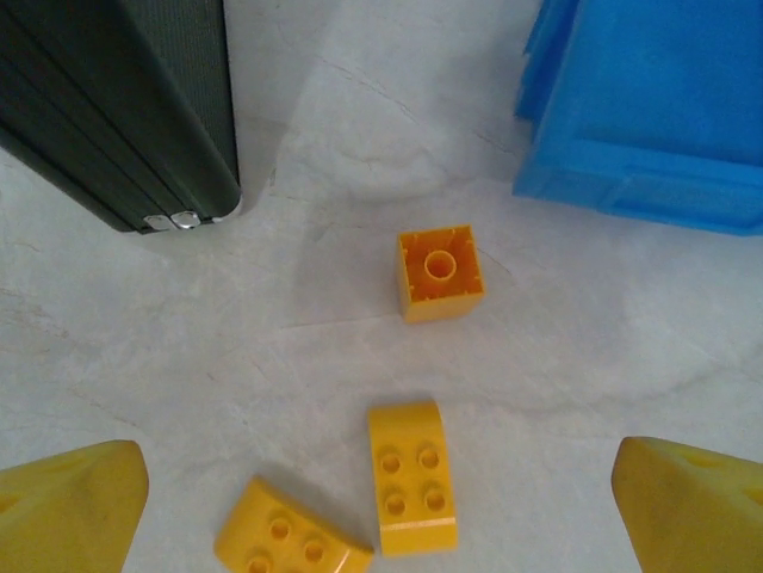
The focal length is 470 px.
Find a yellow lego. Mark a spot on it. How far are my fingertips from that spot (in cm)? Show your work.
Where the fingertips would meet: pixel (378, 465), depth: about 9.3 cm
Yellow lego: pixel (411, 474), depth: about 19.4 cm
Forward = object depth - fingertip depth = 19.4 - 9.3 = 10.1 cm
Right of the fingertips: about 1.5 cm
Down from the fingertips: about 4.2 cm
Total distance = sqrt(forward^2 + right^2 + down^2) = sqrt(10.1^2 + 1.5^2 + 4.2^2) = 11.0 cm
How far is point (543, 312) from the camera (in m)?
0.231
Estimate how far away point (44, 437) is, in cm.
21.7
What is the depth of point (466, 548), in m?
0.204
